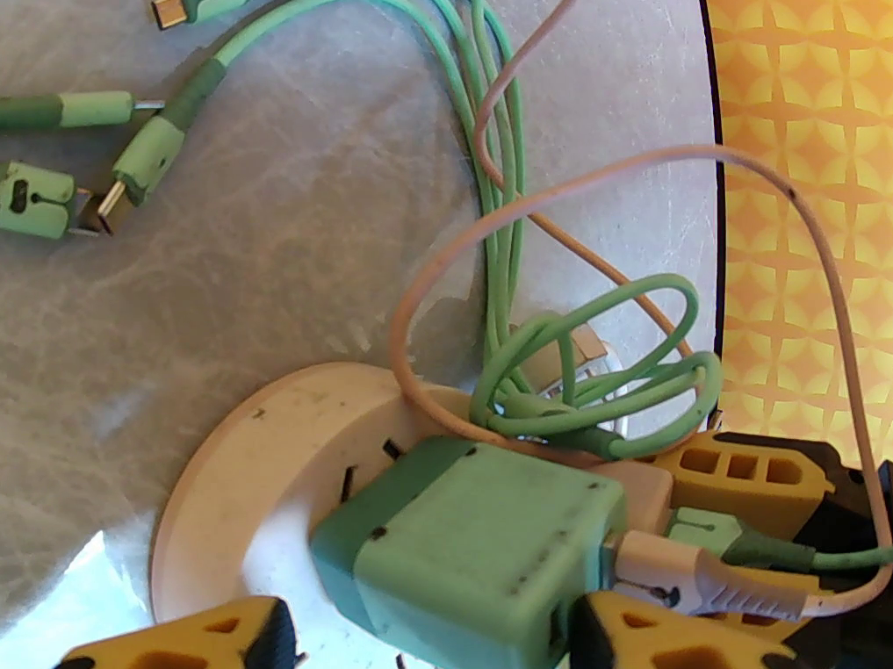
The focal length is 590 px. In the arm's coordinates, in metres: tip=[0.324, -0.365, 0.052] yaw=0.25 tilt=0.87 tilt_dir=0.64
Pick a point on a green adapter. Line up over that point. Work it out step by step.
Green adapter: pixel (463, 557)
Spot straight below the gripper: (378, 591)
Offset right in the picture ≈ 0.007 m
Offset up in the picture ≈ 0.008 m
Picture right, in the arm's axes = (cos(yaw), sin(yaw)) = (cos(0.25), sin(0.25)) = (0.969, 0.247)
Picture up, in the arm's axes = (-sin(yaw), cos(yaw)) = (-0.247, 0.969)
Move = offset right * picture right + offset up * picture up = 0.007 * (0.969, 0.247) + 0.008 * (-0.247, 0.969) = (0.005, 0.009) m
Goal = tip + move = (0.324, -0.365) + (0.005, 0.009) = (0.329, -0.356) m
Length of the move = sqrt(0.005^2 + 0.009^2) = 0.010 m
Lined up to begin with (within 0.02 m)? 0.010 < 0.02, so yes
